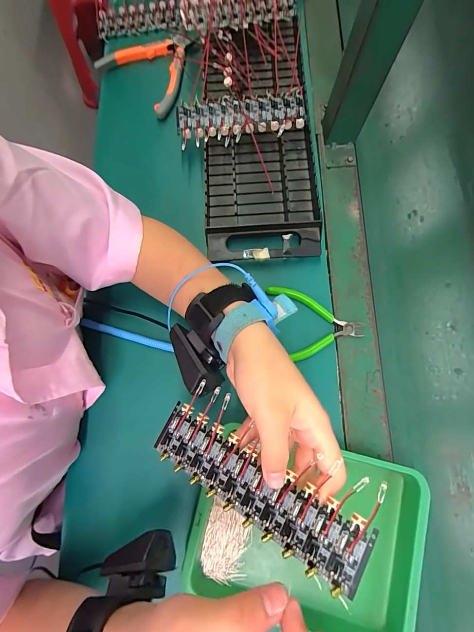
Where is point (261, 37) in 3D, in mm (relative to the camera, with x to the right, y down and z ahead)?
(34, -387, 422)

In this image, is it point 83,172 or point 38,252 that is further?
point 83,172

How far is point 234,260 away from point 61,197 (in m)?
0.19

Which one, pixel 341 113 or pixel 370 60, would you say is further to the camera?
pixel 341 113

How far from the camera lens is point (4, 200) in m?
0.21

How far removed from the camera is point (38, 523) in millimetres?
353

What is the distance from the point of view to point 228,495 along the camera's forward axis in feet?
0.72

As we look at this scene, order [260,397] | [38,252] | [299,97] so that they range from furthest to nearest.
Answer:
[299,97], [38,252], [260,397]

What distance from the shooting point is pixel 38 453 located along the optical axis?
0.24 m

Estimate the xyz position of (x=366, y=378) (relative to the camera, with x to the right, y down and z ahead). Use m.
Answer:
(0.147, 0.071, 0.343)

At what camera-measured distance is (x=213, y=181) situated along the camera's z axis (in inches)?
16.05

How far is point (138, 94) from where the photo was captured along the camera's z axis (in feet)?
1.49

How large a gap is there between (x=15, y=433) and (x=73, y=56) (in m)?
1.63

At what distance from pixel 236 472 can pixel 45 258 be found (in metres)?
0.22

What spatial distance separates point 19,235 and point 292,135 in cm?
35.9

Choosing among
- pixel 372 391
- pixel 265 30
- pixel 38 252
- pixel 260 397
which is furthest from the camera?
pixel 265 30

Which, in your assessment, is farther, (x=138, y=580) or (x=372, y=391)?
(x=372, y=391)

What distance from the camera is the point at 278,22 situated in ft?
1.43

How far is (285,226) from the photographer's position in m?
0.36

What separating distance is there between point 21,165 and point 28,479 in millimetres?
233

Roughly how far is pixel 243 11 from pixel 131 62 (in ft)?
0.58

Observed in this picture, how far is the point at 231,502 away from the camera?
0.22 meters

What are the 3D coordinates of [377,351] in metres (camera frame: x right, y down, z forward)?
(0.162, 0.041, 0.350)
